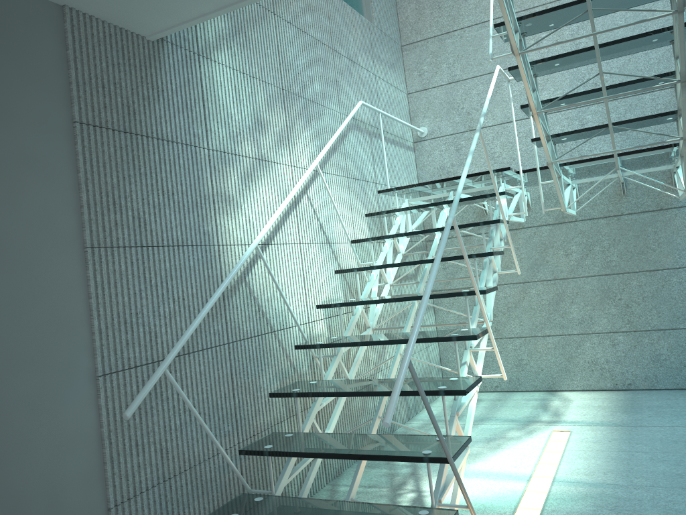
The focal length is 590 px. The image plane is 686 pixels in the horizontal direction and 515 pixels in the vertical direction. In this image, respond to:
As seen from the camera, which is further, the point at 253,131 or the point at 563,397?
the point at 563,397

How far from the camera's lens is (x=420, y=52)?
4806 mm

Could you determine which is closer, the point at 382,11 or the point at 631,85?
the point at 631,85

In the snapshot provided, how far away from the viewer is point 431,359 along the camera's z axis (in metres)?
4.55

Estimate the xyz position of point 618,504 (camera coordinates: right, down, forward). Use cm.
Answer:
(109, 106, 236)

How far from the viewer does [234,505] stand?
210 centimetres

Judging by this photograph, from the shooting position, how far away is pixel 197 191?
2.37m

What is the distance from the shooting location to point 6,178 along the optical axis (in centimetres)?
167

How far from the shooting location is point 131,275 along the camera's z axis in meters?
2.02

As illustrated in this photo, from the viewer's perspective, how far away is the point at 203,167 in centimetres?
243

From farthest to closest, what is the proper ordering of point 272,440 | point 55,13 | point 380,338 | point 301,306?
point 301,306
point 380,338
point 272,440
point 55,13

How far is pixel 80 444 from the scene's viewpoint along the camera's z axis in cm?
177

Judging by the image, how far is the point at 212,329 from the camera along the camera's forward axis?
7.70 feet

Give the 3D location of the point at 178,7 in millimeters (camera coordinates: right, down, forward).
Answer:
(-562, -782, 2027)

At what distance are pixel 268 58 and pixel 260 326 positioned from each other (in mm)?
1350

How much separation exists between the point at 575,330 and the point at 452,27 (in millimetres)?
2497

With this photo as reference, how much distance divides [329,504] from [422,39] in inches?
150

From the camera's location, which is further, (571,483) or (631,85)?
(631,85)

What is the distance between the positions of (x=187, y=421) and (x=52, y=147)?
41.5 inches

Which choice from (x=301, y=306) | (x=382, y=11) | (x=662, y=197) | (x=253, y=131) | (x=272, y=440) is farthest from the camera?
(x=382, y=11)

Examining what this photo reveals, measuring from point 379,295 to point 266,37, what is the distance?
1729mm

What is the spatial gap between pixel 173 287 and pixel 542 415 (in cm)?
263

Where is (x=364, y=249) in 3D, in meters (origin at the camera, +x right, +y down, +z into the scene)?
(0.14, 0.08, 3.72)
